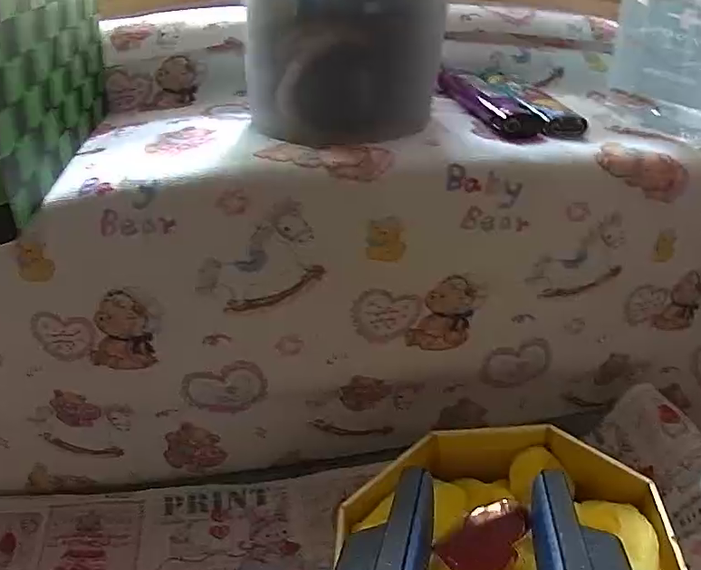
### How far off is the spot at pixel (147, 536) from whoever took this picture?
22.1 centimetres

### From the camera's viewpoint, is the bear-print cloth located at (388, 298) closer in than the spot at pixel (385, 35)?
no

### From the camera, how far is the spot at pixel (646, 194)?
21.0 centimetres

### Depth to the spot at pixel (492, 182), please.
19.8 centimetres

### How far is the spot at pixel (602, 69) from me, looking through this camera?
29.0 centimetres

